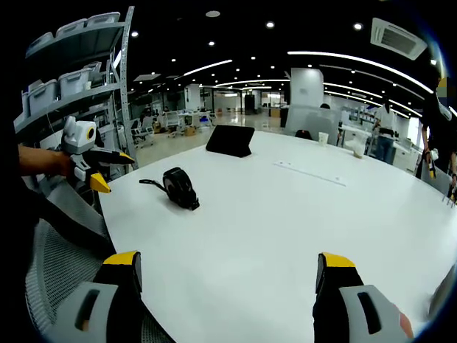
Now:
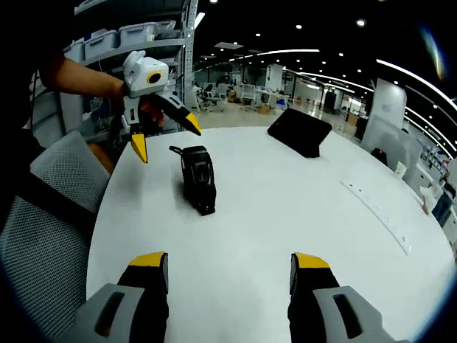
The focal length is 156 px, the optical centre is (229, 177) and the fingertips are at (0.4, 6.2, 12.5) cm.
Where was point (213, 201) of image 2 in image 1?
[196, 199]
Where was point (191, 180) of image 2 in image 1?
[178, 189]
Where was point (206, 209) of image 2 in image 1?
[195, 204]
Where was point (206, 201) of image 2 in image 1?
[192, 199]
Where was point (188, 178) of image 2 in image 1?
[174, 190]
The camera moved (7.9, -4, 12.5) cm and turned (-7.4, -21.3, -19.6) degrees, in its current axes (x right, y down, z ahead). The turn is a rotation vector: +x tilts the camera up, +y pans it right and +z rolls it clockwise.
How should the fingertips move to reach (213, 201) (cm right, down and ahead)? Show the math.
In image 1: (196, 199)
Lens distortion: small
Corrected for the turn = (196, 199) rotated by (7.4, 21.3, 19.6) degrees = (252, 176)
Parallax in x = 252 - 213 = 39 px
Pixels from centre = 252 - 229 = 23 px
Depth = (focal length * move right - pixels from centre * move ahead) / parallax = (156 * 7.9 - 23 * 12.5) / 39 = (1232.4 - 287.5) / 39 = 944.9 / 39 = 24.2 cm
Right of the camera = (x - centre x) * depth / focal length = (213 - 229) * 24.2 / 156 = -2.5 cm
Down from the camera = (y - centre y) * depth / focal length = (201 - 177) * 24.2 / 156 = 3.7 cm
Offset = (right, down, depth) - fingertips = (-2.5, 3.7, 24.2) - (0.4, 6.2, 12.5) = (-2.9, -2.5, 11.7) cm
Would closing now pinch that exact spot? no
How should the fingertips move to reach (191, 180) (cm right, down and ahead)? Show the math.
In image 1: (178, 189)
Lens distortion: small
Corrected for the turn = (178, 189) rotated by (7.4, 21.3, 19.6) degrees = (239, 162)
Parallax in x = 239 - 191 = 48 px
Pixels from centre = 239 - 229 = 10 px
Depth = (focal length * move right - pixels from centre * move ahead) / parallax = (156 * 7.9 - 10 * 12.5) / 48 = (1232.4 - 125) / 48 = 1107.4 / 48 = 23.1 cm
Right of the camera = (x - centre x) * depth / focal length = (191 - 229) * 23.1 / 156 = -5.6 cm
Down from the camera = (y - centre y) * depth / focal length = (180 - 177) * 23.1 / 156 = 0.4 cm
Offset = (right, down, depth) - fingertips = (-5.6, 0.4, 23.1) - (0.4, 6.2, 12.5) = (-6.0, -5.8, 10.6) cm
Would closing now pinch that exact spot? no
